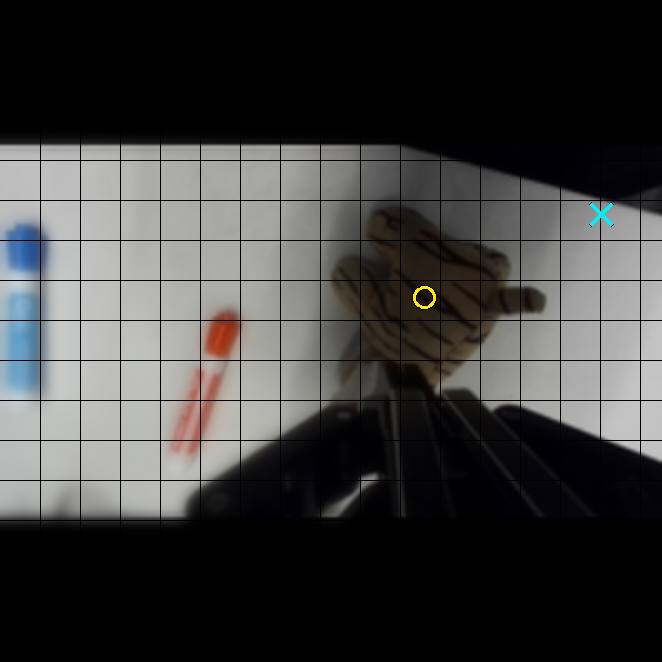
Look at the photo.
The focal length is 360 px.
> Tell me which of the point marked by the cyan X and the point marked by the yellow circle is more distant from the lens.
point marked by the cyan X
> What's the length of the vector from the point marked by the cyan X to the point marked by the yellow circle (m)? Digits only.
0.138
